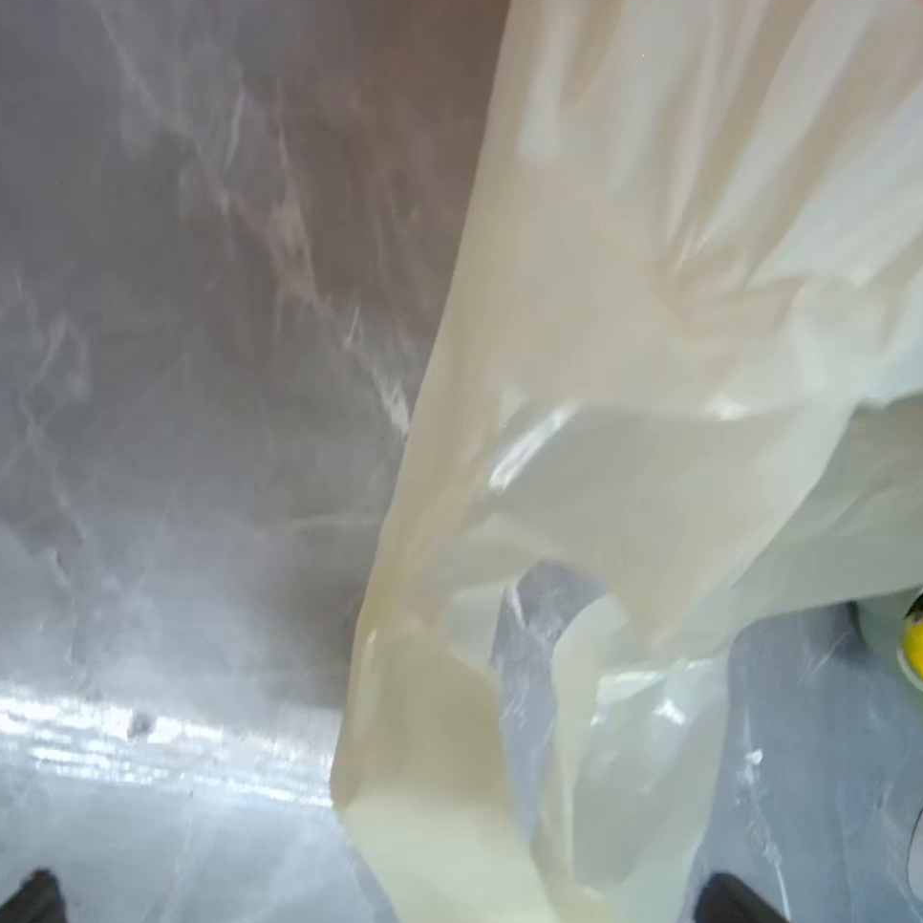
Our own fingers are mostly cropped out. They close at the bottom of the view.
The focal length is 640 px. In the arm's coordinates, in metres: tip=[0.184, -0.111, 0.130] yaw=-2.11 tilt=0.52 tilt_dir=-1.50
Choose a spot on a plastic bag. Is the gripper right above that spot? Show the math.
Plastic bag: pixel (818, 203)
Going straight down, the gripper lands at: (211, 659)
Gap right in the image ≈ 0.082 m
Gap up in the image ≈ 0.103 m
Image right, in the arm's axes = (cos(yaw), sin(yaw)) = (cos(-2.11), sin(-2.11)) = (-0.513, -0.858)
Image up, in the arm's axes = (-sin(yaw), cos(yaw)) = (0.858, -0.513)
Move = gap right × image right + gap up × image up = 0.082 × (-0.513, -0.858) + 0.103 × (0.858, -0.513) = (0.046, -0.123) m
New position = tip + move = (0.184, -0.111) + (0.046, -0.123) = (0.230, -0.234) m
Distance to move = √(0.046² + (-0.123)²) = 0.131 m
Lined up (within 0.02 m)? 0.131 ≥ 0.02, so no
